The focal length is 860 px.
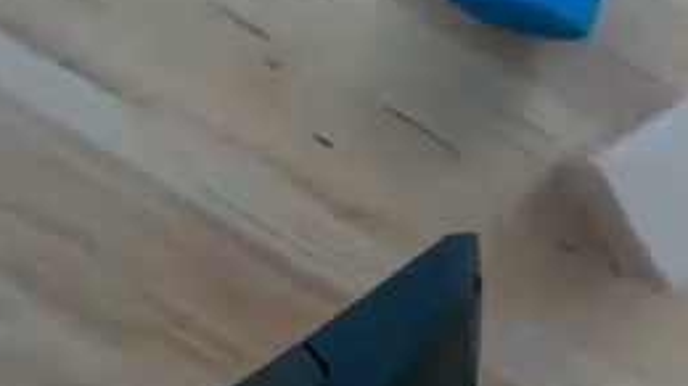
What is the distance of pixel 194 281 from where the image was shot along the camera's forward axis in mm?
190

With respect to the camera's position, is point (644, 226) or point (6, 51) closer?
point (644, 226)

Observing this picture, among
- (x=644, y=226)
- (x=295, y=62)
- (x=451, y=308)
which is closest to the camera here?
(x=451, y=308)

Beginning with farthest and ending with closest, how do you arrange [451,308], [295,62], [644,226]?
[295,62] → [644,226] → [451,308]

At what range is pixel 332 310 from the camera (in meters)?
0.19

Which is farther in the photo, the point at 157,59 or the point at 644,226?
the point at 157,59

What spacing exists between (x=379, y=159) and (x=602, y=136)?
0.05 m

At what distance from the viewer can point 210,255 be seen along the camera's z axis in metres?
0.19

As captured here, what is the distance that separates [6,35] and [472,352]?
13.1cm

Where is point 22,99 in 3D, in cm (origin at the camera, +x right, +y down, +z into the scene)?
(-6.1, -1.9, 18.9)

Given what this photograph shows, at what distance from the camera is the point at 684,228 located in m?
0.16

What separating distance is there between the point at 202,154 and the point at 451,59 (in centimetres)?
5.5

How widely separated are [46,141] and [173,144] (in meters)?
0.02

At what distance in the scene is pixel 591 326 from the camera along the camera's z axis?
0.616 feet

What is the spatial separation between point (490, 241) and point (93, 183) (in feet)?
0.27

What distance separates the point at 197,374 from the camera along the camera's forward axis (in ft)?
0.62

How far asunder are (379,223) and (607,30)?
0.07m

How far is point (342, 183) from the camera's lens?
18.8 cm

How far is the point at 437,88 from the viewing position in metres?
0.19

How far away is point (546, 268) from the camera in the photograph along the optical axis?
0.19 m

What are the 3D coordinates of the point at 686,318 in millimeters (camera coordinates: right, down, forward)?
(77, 29, 187)

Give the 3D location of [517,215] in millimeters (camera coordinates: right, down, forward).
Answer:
(38, 5, 187)
